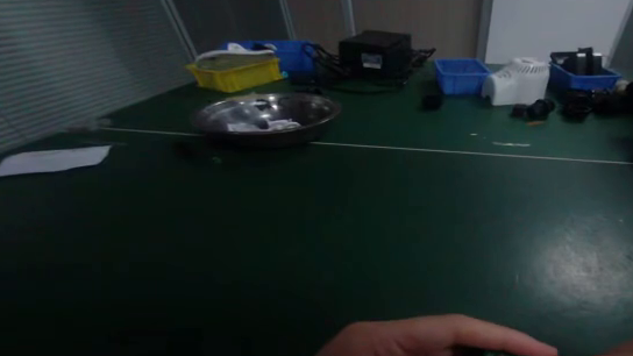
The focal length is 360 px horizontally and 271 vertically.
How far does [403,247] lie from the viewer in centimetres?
52.8

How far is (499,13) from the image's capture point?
2535mm

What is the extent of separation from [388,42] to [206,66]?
0.372 m

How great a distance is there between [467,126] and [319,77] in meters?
0.404

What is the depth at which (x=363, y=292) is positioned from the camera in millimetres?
559

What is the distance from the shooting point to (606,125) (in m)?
0.499

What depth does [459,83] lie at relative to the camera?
67.8 cm

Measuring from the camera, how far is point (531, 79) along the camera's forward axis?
574 millimetres

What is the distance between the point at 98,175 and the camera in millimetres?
665

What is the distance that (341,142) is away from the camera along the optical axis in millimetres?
538

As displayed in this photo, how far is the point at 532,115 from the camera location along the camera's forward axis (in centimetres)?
55.4

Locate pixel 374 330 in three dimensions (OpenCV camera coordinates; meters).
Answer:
(0.023, 0.086, 0.149)

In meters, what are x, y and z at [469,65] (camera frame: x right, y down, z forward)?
(0.332, -0.335, 0.765)

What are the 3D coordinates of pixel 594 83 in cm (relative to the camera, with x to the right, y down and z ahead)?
(50.8, -24.3, 57.6)

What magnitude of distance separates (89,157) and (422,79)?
60.1cm
